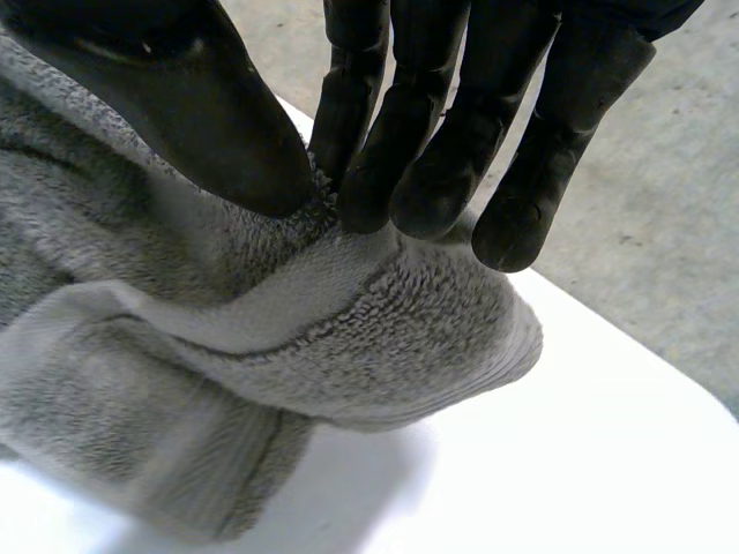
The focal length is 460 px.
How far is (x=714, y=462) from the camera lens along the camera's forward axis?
48.7 cm

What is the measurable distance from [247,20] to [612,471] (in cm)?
81.4

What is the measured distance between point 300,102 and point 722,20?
22.21 inches

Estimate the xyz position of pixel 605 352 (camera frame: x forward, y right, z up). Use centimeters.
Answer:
(56.2, 29.9, -9.9)

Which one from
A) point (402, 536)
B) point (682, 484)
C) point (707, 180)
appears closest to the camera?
point (402, 536)

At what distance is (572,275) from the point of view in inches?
25.48

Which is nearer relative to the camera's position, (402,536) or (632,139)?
(402,536)

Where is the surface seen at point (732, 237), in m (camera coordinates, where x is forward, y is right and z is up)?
(0.554, 0.452, 0.044)

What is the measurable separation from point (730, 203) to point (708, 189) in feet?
0.096

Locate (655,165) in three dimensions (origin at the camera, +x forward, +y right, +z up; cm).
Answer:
(56.9, 36.6, 13.6)

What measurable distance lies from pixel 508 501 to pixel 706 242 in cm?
44.7

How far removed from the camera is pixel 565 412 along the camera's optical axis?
43.7 cm

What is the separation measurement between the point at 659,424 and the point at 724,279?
218 mm

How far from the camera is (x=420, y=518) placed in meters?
0.317

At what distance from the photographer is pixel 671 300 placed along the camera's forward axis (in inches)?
23.69

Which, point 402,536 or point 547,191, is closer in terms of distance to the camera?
point 547,191

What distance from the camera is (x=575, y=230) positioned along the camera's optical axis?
62.9 centimetres

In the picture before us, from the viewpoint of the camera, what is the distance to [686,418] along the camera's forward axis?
528 millimetres

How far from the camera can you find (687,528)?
0.398 metres

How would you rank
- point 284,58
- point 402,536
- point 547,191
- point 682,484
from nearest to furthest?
point 547,191 < point 402,536 < point 682,484 < point 284,58

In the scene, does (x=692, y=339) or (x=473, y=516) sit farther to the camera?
(x=692, y=339)

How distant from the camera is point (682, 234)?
0.576m

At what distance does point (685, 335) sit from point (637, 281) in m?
0.095
